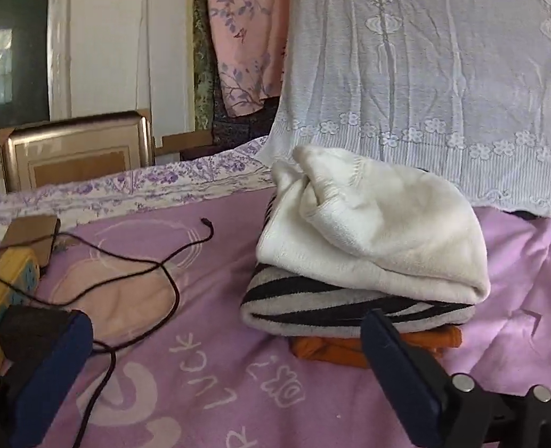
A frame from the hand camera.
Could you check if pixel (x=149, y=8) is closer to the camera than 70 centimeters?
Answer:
No
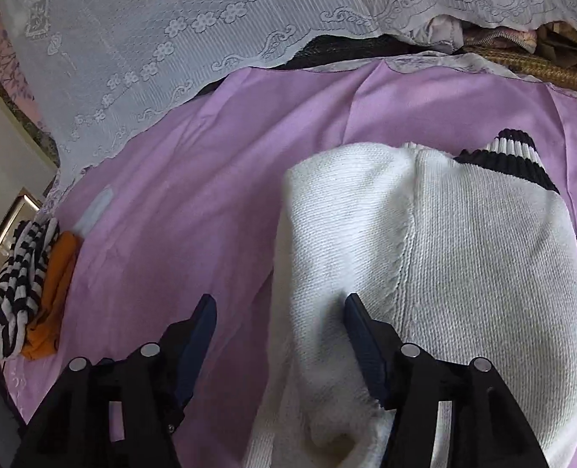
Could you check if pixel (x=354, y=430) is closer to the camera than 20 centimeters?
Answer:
Yes
